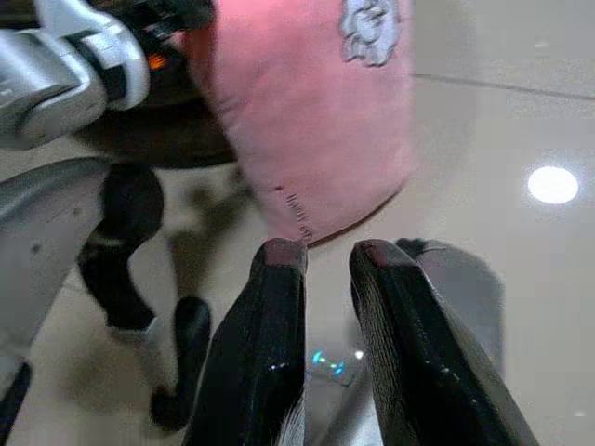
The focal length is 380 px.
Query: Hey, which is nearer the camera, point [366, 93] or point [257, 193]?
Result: Point [366, 93].
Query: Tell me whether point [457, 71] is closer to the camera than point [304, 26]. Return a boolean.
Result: False
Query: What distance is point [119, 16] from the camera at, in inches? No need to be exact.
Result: 10 inches.
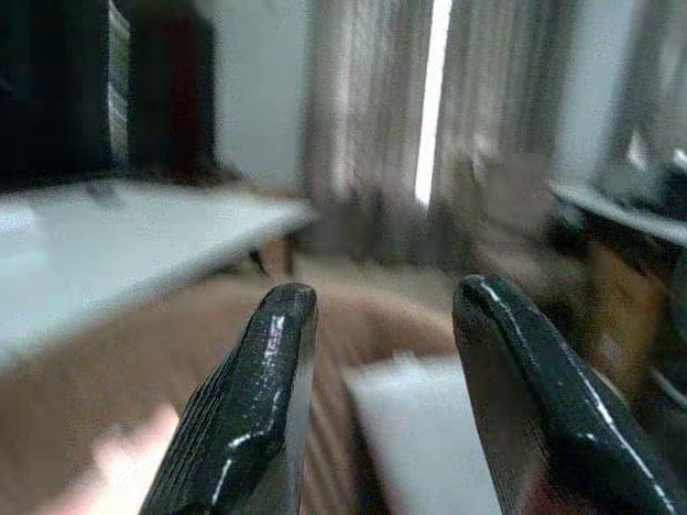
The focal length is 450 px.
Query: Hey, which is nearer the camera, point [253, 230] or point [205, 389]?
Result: Point [205, 389].
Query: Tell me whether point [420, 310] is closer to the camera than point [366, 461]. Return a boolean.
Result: False
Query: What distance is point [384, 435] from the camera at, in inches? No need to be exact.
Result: 21 inches.
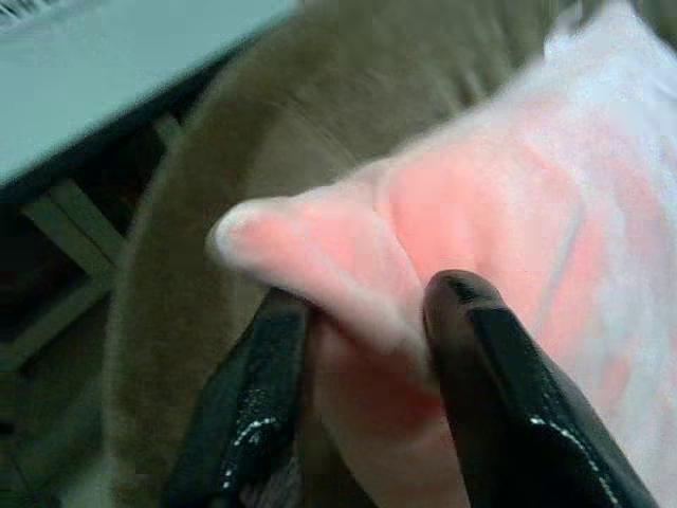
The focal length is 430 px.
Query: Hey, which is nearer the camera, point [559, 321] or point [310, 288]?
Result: Point [310, 288].
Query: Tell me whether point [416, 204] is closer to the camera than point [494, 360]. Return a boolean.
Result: False
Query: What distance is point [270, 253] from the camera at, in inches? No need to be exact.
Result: 3 inches.
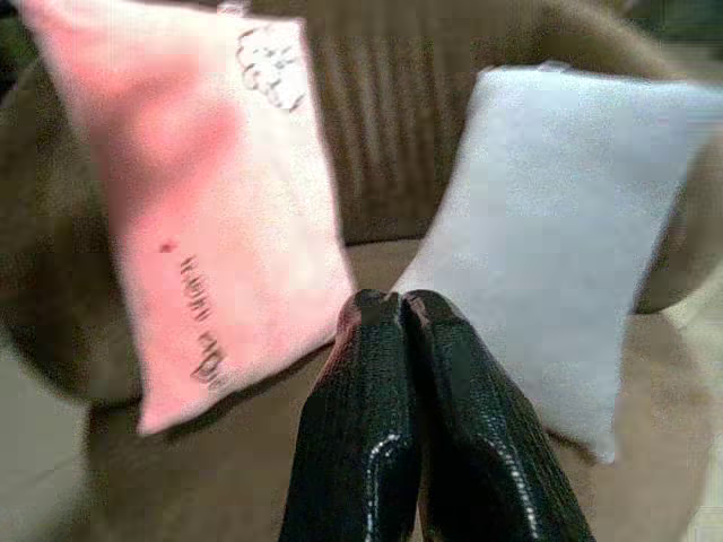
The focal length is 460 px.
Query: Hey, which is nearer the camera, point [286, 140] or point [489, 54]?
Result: Point [286, 140].
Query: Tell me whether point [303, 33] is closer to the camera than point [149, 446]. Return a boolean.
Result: False
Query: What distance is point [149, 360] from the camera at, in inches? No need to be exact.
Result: 17 inches.
